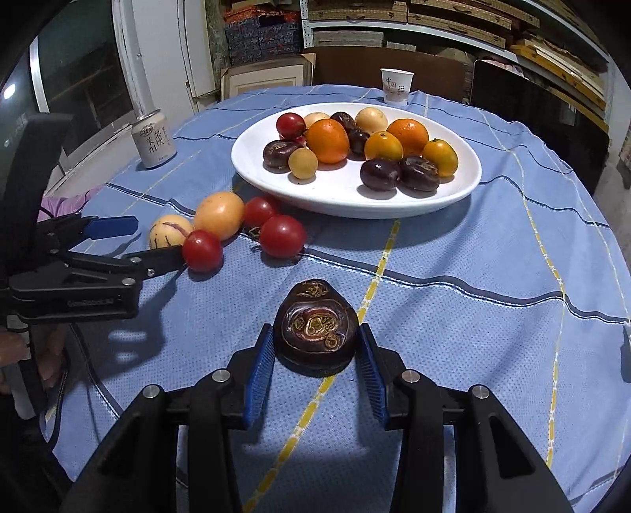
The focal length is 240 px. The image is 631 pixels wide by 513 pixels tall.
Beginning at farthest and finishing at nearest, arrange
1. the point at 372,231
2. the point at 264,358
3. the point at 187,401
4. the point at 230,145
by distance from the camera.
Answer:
the point at 230,145, the point at 372,231, the point at 264,358, the point at 187,401

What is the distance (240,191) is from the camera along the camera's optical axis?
0.732 ft

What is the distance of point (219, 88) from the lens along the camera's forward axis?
1.220m

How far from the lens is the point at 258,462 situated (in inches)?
3.39

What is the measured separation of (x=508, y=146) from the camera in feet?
0.988

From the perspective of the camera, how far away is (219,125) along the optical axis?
0.388 meters

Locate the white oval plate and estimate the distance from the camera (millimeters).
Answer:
(244, 158), 211 millimeters

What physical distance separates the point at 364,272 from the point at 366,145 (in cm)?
12.9

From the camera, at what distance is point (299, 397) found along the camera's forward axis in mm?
109

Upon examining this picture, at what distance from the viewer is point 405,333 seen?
126 millimetres

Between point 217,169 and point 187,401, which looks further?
point 217,169

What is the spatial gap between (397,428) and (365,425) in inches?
1.63

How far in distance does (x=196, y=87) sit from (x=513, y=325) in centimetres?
177.8

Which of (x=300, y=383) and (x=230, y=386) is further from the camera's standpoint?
(x=300, y=383)

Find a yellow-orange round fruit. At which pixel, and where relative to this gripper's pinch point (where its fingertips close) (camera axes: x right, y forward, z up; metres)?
(218, 215), offset (-0.074, 0.037, 0.076)

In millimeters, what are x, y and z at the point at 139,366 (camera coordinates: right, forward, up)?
(-115, 117, -63)

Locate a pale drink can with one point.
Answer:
(153, 138)

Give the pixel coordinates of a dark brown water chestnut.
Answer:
(316, 323)

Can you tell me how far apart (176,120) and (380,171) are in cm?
153.1

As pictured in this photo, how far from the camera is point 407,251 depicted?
164 mm

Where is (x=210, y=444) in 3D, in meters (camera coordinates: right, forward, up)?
(-0.028, 0.046, -0.045)

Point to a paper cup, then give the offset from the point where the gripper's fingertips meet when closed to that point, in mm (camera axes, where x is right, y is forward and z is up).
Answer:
[396, 86], offset (166, 255, 421)
